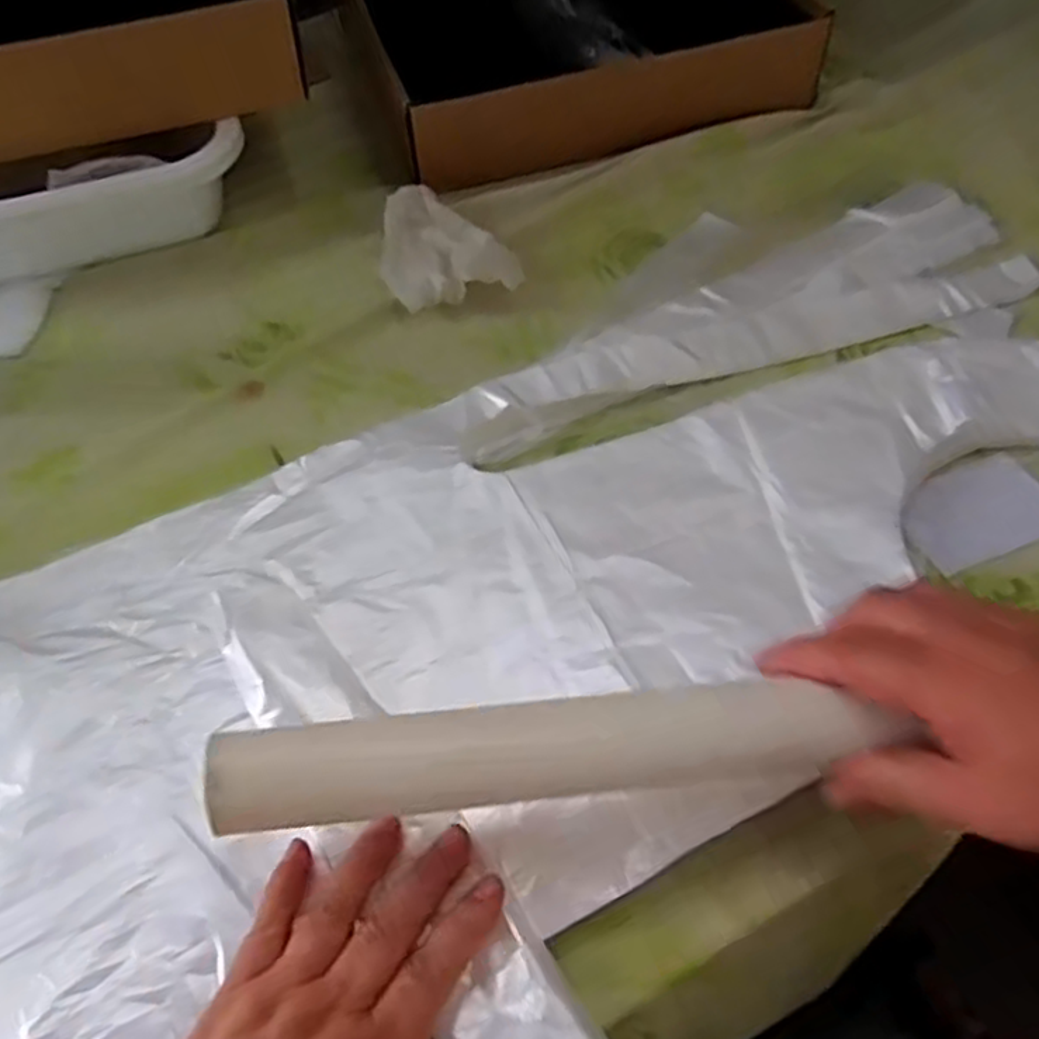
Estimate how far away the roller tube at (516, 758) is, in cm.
35.5
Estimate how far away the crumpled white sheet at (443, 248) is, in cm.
67.6
